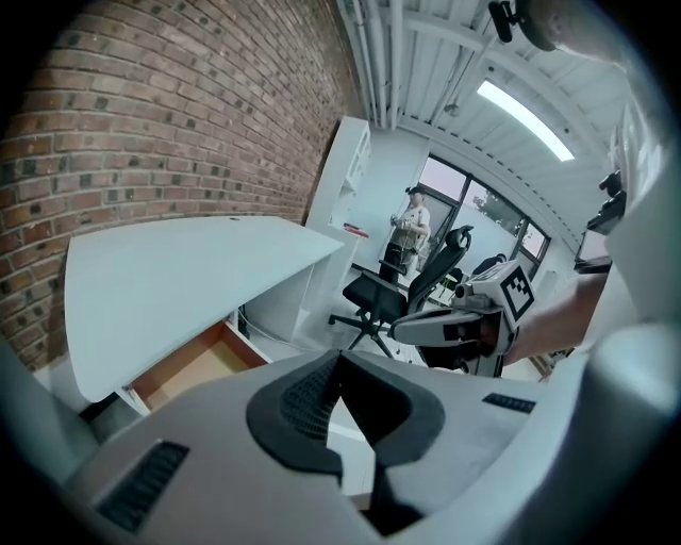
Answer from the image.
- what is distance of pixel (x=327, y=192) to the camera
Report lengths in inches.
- 62.0 in
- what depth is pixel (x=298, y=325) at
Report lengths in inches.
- 45.3 in
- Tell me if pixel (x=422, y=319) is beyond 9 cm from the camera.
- yes
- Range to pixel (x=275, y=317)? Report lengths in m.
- 1.030 m
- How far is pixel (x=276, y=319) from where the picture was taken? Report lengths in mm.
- 1034 mm
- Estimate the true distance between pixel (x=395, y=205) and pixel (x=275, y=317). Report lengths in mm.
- 2561 mm
